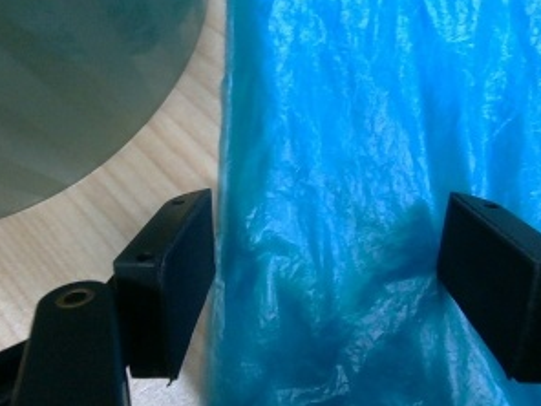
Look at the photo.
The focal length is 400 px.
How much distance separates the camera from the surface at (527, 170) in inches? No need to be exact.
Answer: Around 4 in
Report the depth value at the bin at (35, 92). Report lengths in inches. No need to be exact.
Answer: Around 3 in
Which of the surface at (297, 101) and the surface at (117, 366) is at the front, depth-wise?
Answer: The surface at (117, 366)
